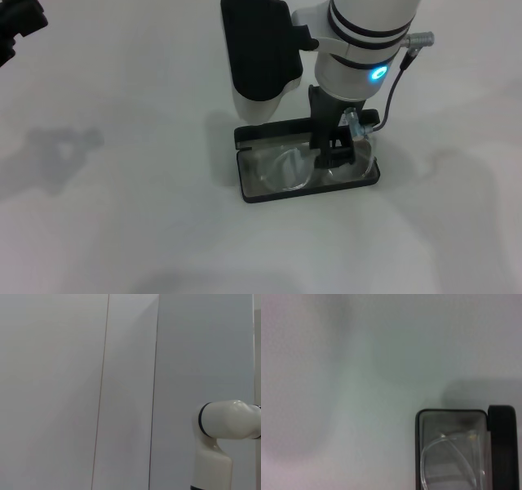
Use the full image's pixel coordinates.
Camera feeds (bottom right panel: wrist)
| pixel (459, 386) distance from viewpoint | 262 mm |
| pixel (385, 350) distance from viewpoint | 254 mm |
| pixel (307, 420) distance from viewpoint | 237 mm |
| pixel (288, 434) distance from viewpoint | 234 mm |
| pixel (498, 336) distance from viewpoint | 273 mm |
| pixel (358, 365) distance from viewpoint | 249 mm |
